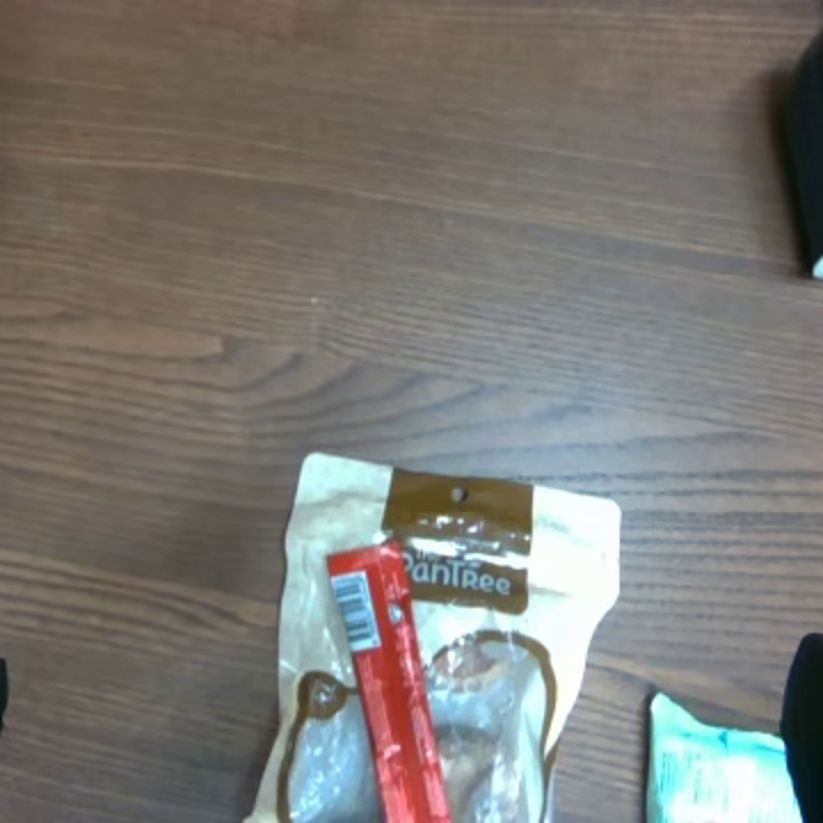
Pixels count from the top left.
Which side of the red stick pack near (369, 586), left or right in the camera view, faces away from the packet near (510, 545)?
left
If I tell a helper to swap the packet near (510, 545) with the red stick pack near (369, 586), in which direction would they carry the packet near (510, 545) across the image, left or right?
left
